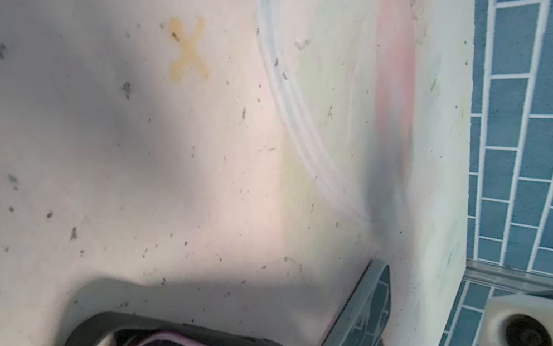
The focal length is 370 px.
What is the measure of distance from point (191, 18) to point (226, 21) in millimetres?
18

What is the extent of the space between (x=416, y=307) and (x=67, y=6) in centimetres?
55.6

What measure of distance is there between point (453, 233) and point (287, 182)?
0.532 m

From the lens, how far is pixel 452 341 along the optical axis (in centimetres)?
86.8

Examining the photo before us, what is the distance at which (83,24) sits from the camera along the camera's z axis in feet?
0.314

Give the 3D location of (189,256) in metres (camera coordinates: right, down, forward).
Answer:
(-0.034, 0.031, 0.142)

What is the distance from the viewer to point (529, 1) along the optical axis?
50.3 centimetres

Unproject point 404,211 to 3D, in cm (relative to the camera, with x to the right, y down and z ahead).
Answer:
(11.4, 3.9, 41.1)

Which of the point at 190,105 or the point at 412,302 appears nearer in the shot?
the point at 190,105

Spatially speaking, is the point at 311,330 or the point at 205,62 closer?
the point at 205,62

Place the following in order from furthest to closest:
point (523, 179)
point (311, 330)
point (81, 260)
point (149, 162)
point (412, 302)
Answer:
point (523, 179) > point (412, 302) > point (311, 330) > point (149, 162) > point (81, 260)

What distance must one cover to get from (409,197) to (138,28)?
1.143 ft

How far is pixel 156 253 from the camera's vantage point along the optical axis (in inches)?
4.96

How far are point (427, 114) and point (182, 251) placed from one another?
12.75 inches

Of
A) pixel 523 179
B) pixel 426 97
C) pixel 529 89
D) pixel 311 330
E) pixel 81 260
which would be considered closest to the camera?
pixel 81 260

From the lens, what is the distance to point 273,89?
0.594 feet

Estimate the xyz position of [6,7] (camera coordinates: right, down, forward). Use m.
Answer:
(-0.061, -0.036, 0.078)

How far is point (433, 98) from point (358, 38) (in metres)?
0.191

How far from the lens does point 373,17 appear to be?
0.264m

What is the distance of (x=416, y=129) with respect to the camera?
1.269 ft

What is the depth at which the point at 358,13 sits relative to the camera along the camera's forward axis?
0.805 ft

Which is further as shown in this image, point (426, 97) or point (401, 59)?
point (426, 97)

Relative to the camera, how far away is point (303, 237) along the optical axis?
0.228m
